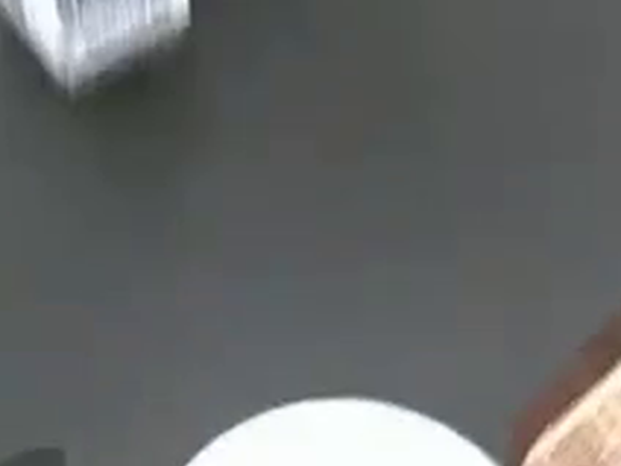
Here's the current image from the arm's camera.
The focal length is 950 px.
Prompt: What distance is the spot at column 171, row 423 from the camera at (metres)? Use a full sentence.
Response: Seen from the camera, the spot at column 171, row 423 lies at a depth of 0.216 m.

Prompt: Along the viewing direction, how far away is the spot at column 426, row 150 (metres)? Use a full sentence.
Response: The camera is separated from the spot at column 426, row 150 by 0.256 m.

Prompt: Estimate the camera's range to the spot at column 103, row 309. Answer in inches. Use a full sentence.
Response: The camera is separated from the spot at column 103, row 309 by 9.0 in.

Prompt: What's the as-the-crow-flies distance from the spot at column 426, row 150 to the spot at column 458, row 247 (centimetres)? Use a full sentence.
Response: Between the spot at column 426, row 150 and the spot at column 458, row 247, the distance is 3.0 cm.

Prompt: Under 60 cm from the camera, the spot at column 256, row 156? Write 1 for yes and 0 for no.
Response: 1

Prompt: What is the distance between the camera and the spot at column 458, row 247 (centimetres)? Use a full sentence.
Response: Along the camera's viewing axis, the spot at column 458, row 247 is 24.2 cm out.

